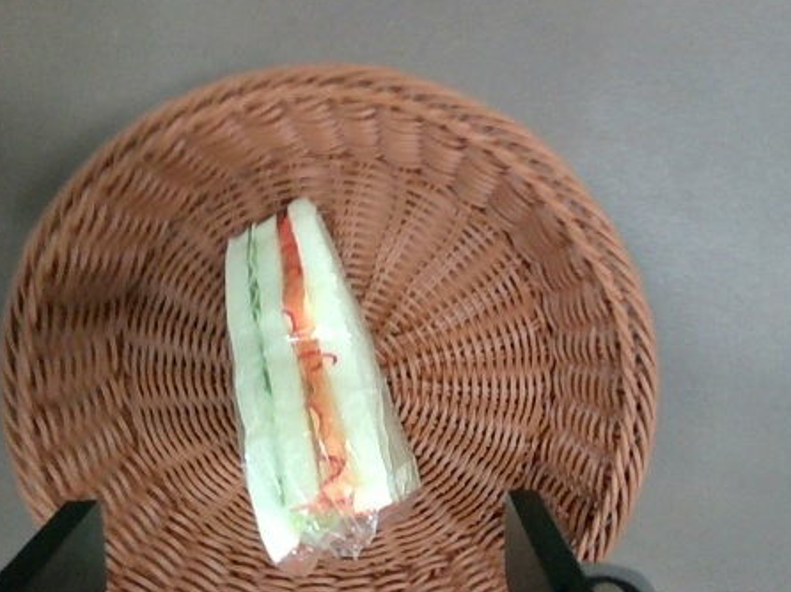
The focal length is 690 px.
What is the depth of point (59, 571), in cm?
12.4
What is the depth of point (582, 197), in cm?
29.1
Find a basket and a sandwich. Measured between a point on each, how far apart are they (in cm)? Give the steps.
Basket: at (596, 316), depth ≈ 31.1 cm
Sandwich: at (309, 387), depth ≈ 25.5 cm
Offset across the image ≈ 12.4 cm
Depth offset = 31.1 - 25.5 = 5.6 cm
Total distance = sqrt(offset across the image^2 + depth offset^2) = sqrt(12.4^2 + 5.6^2) = 13.6 cm
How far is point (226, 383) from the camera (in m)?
0.35
